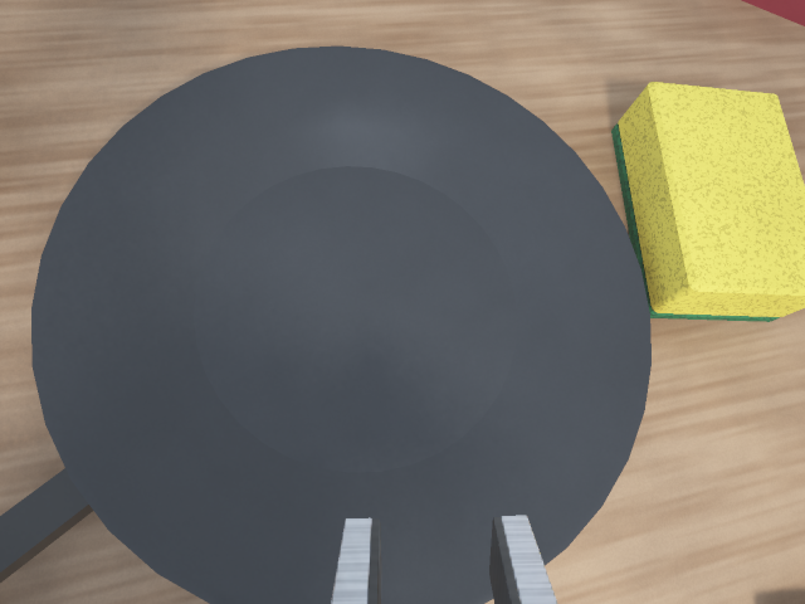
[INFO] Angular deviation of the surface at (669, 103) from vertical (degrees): 90
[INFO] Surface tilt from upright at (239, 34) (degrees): 90
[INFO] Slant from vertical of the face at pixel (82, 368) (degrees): 64
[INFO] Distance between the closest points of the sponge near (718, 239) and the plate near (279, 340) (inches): 0.5
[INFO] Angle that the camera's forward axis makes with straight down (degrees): 22
